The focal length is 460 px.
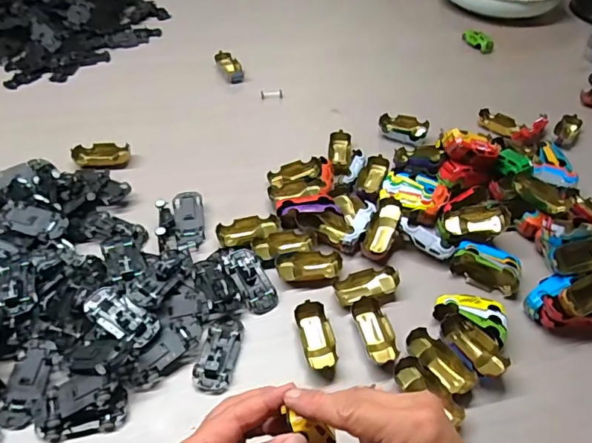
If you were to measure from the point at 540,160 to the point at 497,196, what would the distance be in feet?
0.310

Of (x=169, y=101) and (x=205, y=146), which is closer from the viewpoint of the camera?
(x=205, y=146)

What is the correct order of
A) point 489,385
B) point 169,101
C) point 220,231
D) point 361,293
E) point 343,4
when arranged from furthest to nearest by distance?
point 343,4
point 169,101
point 220,231
point 361,293
point 489,385

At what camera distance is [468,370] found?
0.385 m

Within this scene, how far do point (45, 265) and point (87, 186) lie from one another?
0.381 ft

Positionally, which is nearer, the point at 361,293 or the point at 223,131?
the point at 361,293

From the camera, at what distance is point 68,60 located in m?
0.715

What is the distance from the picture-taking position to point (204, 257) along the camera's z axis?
47.6cm

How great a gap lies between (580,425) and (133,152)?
553 mm

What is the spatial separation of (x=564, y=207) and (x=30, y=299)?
524 mm

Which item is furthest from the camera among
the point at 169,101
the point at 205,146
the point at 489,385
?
the point at 169,101

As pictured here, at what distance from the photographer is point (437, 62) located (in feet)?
2.484

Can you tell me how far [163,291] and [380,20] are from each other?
0.681 m

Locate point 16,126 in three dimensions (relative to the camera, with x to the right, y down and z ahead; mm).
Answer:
(-356, -122, 627)

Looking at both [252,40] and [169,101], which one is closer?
[169,101]

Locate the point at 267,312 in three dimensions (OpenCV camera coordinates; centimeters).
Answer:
(-2.6, 8.5, 43.6)

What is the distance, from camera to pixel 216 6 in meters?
0.869

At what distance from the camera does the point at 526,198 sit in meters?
0.490

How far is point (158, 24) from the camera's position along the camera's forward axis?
0.812m

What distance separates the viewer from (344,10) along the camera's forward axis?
2.931ft

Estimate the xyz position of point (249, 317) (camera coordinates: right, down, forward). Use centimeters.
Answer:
(-4.2, 8.8, 43.3)

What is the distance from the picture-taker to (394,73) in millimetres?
749

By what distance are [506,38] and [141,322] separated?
2.382 feet
